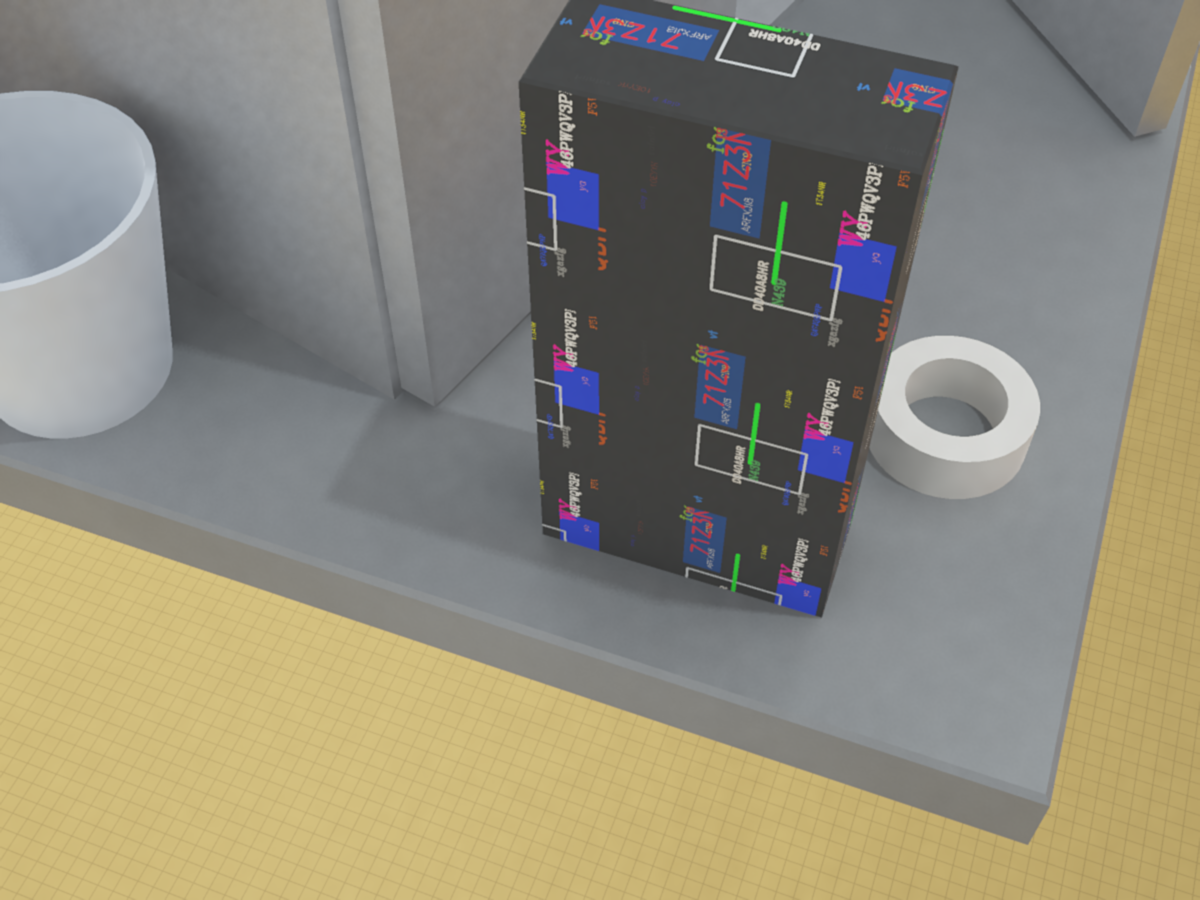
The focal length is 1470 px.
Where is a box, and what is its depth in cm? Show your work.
Position in the image: (717, 282)
Edges: (528, 256), (893, 342)
Apparent size = √((893 − 528)² + (342 − 256)²) = 375 px
Physical size ≈ 8.9 cm
Depth = focal length × physical size ÷ apparent size = 1470 × 8.9 ÷ 375 = 34.9 cm
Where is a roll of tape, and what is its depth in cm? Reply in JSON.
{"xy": [967, 383], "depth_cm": 47.4}
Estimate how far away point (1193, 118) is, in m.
1.914
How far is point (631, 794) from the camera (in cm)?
133.4
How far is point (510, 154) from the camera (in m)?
0.441
